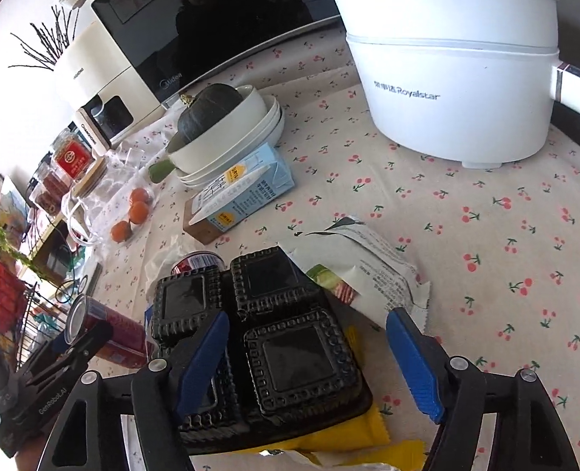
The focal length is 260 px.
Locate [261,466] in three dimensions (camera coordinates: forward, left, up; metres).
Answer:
(0.119, 0.022, -0.149)

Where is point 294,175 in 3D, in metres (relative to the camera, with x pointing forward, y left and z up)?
(0.276, -0.004, 0.064)

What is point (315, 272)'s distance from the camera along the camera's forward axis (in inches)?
5.32

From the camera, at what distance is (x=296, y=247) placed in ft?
0.461

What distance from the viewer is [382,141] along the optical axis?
256mm

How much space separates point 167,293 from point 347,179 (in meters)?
0.182

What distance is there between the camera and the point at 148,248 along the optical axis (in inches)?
12.89

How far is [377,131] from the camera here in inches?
10.67

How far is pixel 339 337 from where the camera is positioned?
0.112m

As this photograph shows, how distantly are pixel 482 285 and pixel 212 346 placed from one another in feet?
0.518

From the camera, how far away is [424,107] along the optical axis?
16.8 cm

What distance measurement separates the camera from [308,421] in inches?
3.96

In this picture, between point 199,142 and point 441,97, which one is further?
point 199,142

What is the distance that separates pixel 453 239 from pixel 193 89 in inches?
16.45

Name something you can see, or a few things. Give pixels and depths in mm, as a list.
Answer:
- white electric pot [451, 55]: 119 mm
- white snack wrapper [362, 272]: 129 mm
- yellow wrapper [349, 446]: 101 mm
- black plastic tray [265, 336]: 117 mm

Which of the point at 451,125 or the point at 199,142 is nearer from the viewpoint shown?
the point at 451,125

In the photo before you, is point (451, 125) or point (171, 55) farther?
point (171, 55)

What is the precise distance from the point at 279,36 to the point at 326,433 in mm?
416
